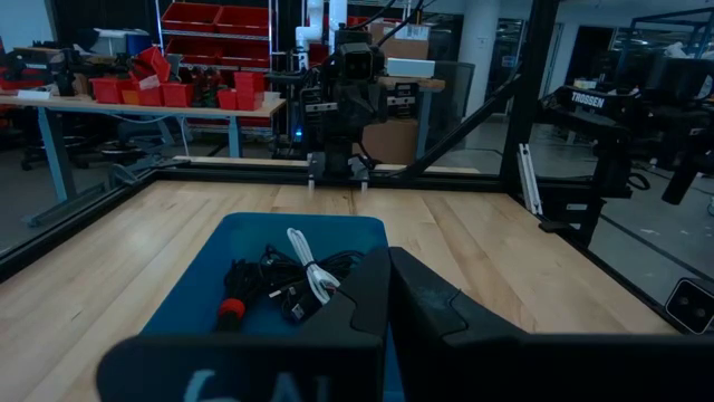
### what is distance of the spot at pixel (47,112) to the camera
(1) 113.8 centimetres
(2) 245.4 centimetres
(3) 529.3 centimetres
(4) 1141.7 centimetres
(2)

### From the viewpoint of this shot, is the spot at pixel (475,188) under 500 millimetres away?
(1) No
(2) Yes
(1)

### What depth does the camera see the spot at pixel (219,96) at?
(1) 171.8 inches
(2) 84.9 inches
(2)

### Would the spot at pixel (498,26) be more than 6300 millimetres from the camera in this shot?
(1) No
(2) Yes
(1)

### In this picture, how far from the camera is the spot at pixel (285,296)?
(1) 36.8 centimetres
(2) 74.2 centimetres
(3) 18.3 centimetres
(1)

